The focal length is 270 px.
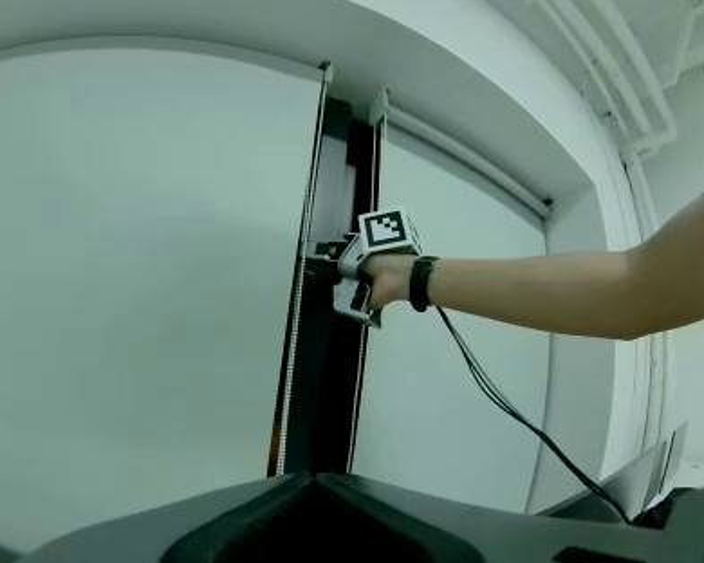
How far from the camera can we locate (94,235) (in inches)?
11.43

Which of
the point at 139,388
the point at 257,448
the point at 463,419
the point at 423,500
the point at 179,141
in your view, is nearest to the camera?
the point at 423,500

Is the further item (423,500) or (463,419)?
(463,419)

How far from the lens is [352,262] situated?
37.6 centimetres

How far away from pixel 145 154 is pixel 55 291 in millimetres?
247

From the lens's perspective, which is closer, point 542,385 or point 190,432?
point 190,432

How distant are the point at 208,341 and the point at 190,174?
0.854 ft

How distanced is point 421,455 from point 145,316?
1.847 ft

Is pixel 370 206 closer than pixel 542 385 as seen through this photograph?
Yes

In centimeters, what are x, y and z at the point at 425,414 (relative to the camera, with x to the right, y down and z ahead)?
(15.7, 26.4, 51.3)

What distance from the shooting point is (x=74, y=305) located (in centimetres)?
25.7

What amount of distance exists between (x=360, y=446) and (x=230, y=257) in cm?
39.2

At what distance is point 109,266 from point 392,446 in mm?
568

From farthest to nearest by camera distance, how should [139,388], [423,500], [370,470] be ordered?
[370,470] > [139,388] > [423,500]

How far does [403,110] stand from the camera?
0.655 meters

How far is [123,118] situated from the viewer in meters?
0.344

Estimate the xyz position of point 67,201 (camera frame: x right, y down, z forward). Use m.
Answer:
(-0.406, -0.146, 0.280)

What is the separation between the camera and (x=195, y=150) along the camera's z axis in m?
0.386

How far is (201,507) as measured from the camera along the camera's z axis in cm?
5.5

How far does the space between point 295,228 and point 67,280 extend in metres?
0.345

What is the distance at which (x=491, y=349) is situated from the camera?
64.3 centimetres

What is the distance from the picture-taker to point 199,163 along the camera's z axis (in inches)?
15.11

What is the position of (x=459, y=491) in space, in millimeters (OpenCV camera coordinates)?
(275, 477, 516)
